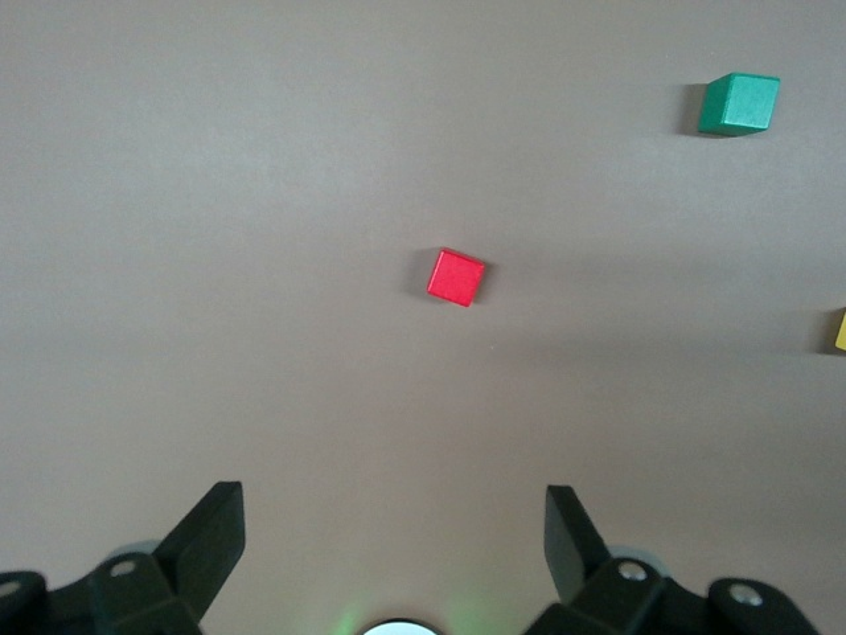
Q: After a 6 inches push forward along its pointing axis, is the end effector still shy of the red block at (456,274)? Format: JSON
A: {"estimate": true}
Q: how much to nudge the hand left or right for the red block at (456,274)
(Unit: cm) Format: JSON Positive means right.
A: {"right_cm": 4.2}
